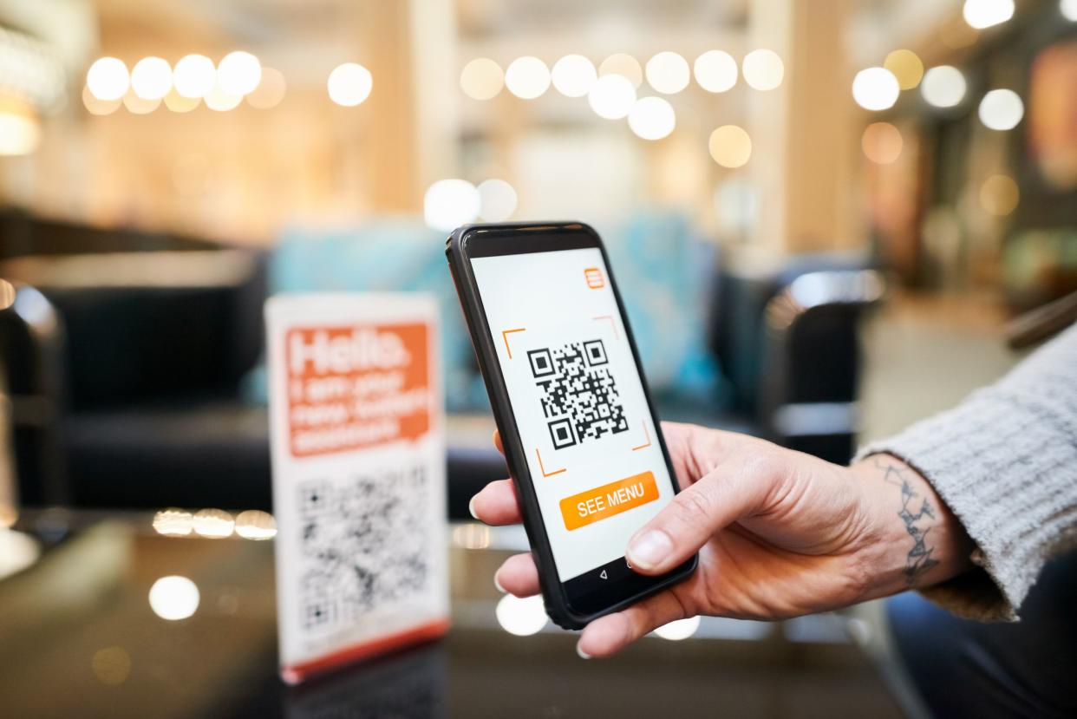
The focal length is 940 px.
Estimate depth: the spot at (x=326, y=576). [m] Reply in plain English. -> Roughly 0.450 meters.
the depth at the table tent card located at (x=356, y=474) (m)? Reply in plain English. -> Looks like 0.454 meters.
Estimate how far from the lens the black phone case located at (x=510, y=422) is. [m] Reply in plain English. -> The black phone case located at (x=510, y=422) sits about 0.331 meters away.
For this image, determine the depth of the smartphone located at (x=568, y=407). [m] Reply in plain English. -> 0.349 meters.
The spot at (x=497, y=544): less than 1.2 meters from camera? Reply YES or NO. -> YES
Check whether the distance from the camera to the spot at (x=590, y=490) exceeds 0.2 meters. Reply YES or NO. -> YES
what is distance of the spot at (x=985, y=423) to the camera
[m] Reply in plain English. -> I'd say 0.418 meters.
